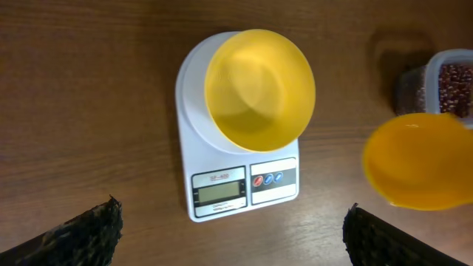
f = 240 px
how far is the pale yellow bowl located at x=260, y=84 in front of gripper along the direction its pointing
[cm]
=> 21 cm.
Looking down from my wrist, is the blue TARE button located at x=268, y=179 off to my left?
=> No.
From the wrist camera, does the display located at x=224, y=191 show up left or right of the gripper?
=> Left.
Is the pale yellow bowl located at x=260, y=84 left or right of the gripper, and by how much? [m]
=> 0.03 m right.
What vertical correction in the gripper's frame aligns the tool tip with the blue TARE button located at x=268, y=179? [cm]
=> 12 cm down.
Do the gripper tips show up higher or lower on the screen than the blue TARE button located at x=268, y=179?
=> Lower.
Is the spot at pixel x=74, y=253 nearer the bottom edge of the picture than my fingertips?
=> Yes.
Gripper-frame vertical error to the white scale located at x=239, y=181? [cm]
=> 11 cm down.
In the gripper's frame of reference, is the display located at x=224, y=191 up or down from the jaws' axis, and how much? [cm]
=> 12 cm down.
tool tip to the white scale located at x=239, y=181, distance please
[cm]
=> 21 cm.
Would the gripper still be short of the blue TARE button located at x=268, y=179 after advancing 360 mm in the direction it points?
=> No.
